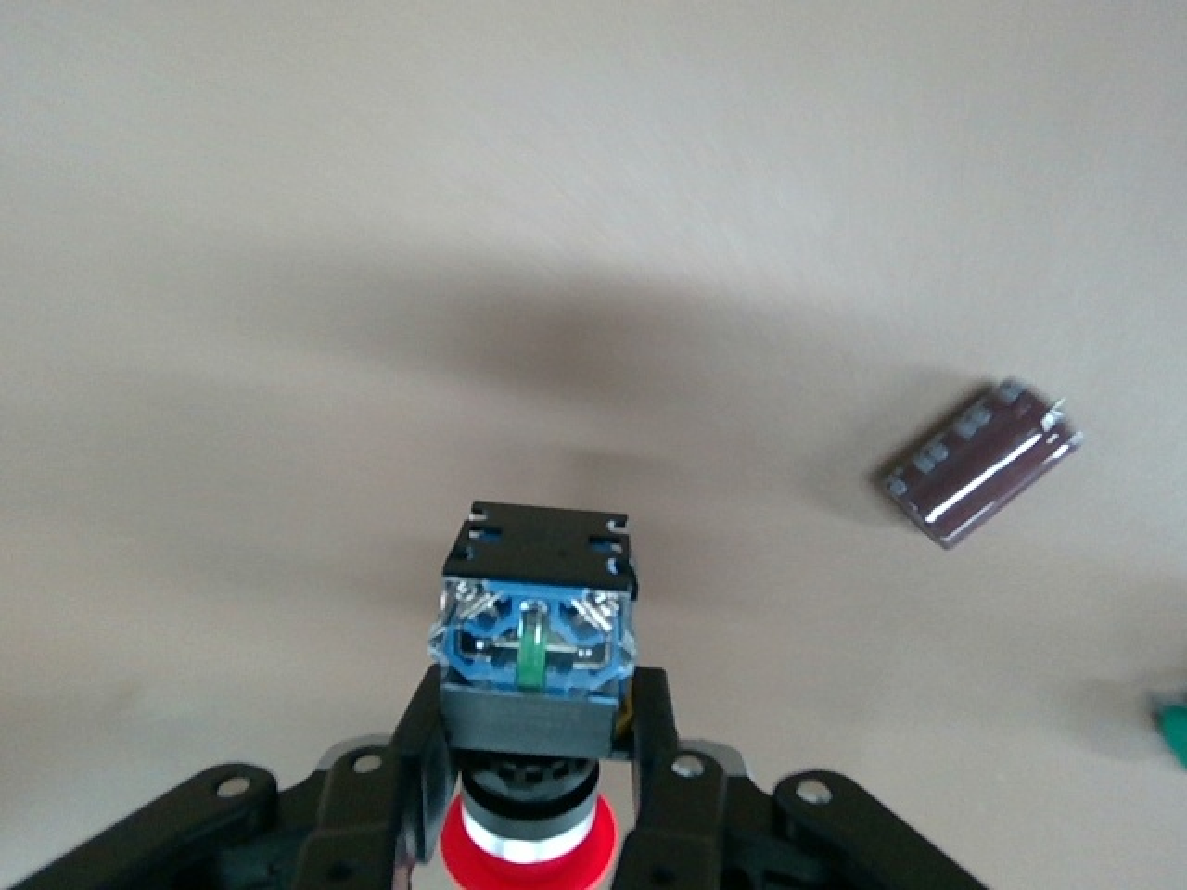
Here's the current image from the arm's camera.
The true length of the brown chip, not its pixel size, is 0.054 metres.
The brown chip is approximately 0.031 metres in width.
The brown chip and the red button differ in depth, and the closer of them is the red button.
